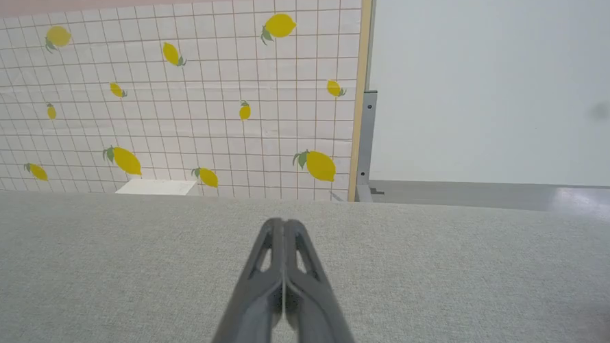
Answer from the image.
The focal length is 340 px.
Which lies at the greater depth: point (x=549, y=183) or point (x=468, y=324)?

point (x=549, y=183)

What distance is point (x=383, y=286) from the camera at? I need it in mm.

approx. 297 mm

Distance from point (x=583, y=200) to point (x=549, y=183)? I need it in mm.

approx. 137 mm

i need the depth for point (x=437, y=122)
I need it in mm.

approx. 1059 mm

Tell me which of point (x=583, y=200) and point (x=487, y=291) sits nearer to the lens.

point (x=487, y=291)

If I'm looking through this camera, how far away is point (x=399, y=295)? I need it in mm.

approx. 287 mm

